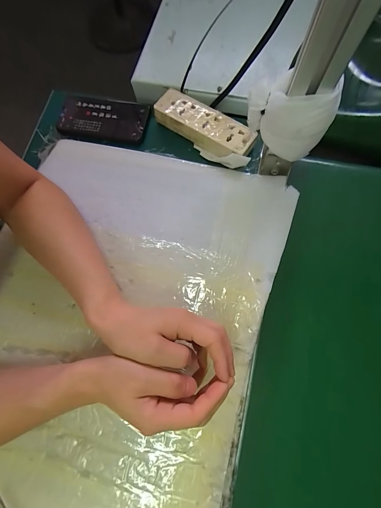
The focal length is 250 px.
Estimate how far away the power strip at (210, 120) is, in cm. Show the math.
Opposite edges: (157, 100), (249, 151)
Physical span ≈ 17.0 cm
Apparent span = sqrt((249 - 157)^2 + (151 - 100)^2) = 105 px
Depth = focal length * physical span / apparent span = 250 * 17.0 / 105 = 40.5 cm
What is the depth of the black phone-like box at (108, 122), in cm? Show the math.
Opposite edges: (60, 114), (146, 125)
Physical span ≈ 15.2 cm
Apparent span = sqrt((146 - 60)^2 + (125 - 114)^2) = 87 px
Depth = focal length * physical span / apparent span = 250 * 15.2 / 87 = 43.7 cm
